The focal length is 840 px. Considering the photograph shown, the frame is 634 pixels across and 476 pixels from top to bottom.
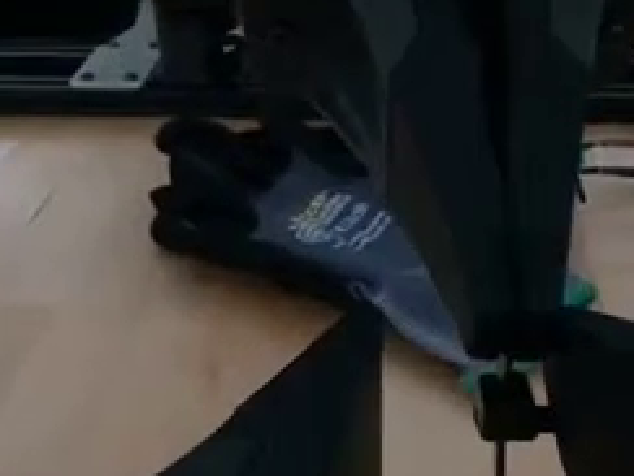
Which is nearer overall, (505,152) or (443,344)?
(505,152)

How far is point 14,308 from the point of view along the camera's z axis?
0.41 m

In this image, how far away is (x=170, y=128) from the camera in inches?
18.18

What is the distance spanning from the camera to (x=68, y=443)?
0.34 metres

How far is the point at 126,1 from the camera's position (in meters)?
0.17

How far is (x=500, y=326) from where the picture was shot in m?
0.10

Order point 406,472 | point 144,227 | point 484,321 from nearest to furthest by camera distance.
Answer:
1. point 484,321
2. point 406,472
3. point 144,227

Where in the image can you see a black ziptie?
[507, 409]

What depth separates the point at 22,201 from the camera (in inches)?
19.42

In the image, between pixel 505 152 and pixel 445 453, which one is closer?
pixel 505 152

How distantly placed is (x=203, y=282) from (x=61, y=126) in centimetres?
20.8

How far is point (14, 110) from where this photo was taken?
0.58m

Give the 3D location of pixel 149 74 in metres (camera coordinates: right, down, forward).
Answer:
(-0.111, -0.111, 0.574)

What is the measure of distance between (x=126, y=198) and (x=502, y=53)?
40.2 centimetres

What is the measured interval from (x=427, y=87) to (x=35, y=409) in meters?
0.30

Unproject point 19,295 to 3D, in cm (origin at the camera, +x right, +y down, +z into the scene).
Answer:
(-14.3, 2.7, 42.3)

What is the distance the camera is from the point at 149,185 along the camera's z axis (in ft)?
1.64

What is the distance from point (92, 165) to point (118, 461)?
9.35 inches
